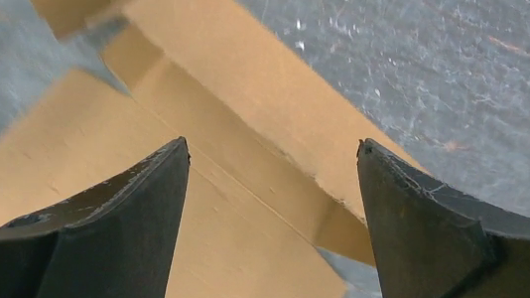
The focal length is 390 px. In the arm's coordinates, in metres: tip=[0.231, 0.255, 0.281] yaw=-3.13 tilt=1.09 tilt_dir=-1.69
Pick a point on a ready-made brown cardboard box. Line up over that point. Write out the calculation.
Ready-made brown cardboard box: at (211, 78)
Spot straight below the gripper: (207, 166)
Offset right in the picture ≈ -0.016 m
Offset up in the picture ≈ 0.046 m
Picture right, in the arm's axes = (cos(yaw), sin(yaw)) = (cos(-3.13), sin(-3.13)) = (-1.000, -0.012)
Picture up, in the arm's axes = (-sin(yaw), cos(yaw)) = (0.012, -1.000)
Move = offset right × picture right + offset up × picture up = -0.016 × (-1.000, -0.012) + 0.046 × (0.012, -1.000) = (0.017, -0.046) m
New position = tip + move = (0.231, 0.255) + (0.017, -0.046) = (0.248, 0.209) m
Distance to move = √(0.017² + (-0.046)²) = 0.049 m
Lined up before moving (within 0.02 m)? 0.049 ≥ 0.02, so no
